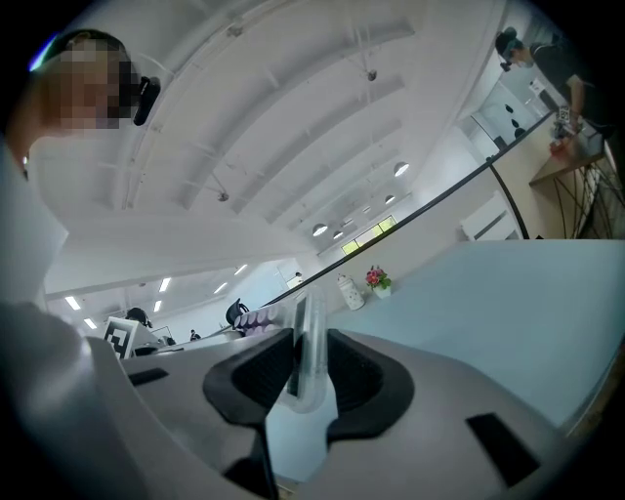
farther from viewpoint the calculator @ <307, 356> vs the flowers @ <378, 279>: the flowers
farther from viewpoint the spot at pixel <245, 133> vs the spot at pixel <335, 324>: the spot at pixel <245, 133>
farther from viewpoint the spot at pixel <246, 143> vs the jar @ <351, 290>: the spot at pixel <246, 143>
farther from viewpoint the spot at pixel <360, 191> vs the spot at pixel <261, 191>: the spot at pixel <360, 191>
camera depth of the spot at pixel <232, 188>: 10.0 ft
estimated depth of the spot at pixel <272, 171>: 10.5 ft
